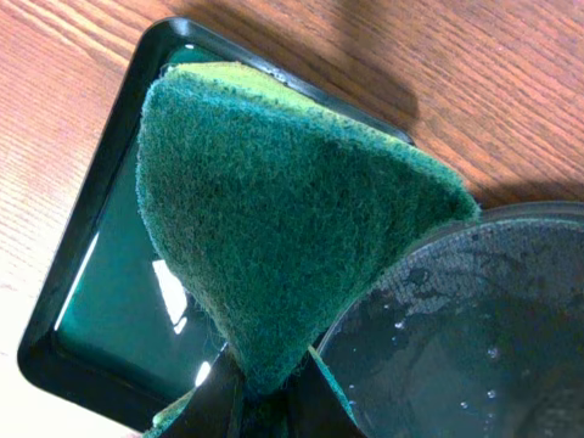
Q: How much is the distance from the rectangular tray at (97, 303) to the green sponge at (274, 208)? Tell me briefly.
A: Approximately 0.283 m.
Q: How much is the distance from pixel (301, 151) to pixel (406, 69)? Tell me briefly.
A: Approximately 0.243 m.
Q: How much is the distance from pixel (270, 31) to pixel (568, 153)? Tell me briefly.
A: Approximately 0.229 m.
Q: How much is the distance from pixel (72, 83) to pixel (571, 172)? Tell me briefly.
A: Approximately 0.362 m.
Q: Camera-to-green sponge at (274, 208) range? Tell me briefly.
A: Approximately 0.067 m.
